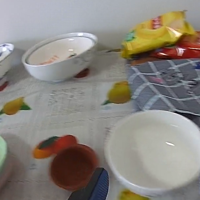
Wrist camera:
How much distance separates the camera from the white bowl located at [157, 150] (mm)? Close to 260 millimetres.
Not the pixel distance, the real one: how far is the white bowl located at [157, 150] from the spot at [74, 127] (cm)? Looks like 15.9 centimetres.
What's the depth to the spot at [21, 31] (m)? It's about 0.586 metres away.
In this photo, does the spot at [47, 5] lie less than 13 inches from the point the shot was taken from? Nope.
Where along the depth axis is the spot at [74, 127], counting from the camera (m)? About 0.358 metres.
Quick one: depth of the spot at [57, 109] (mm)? Looks like 408 millimetres.
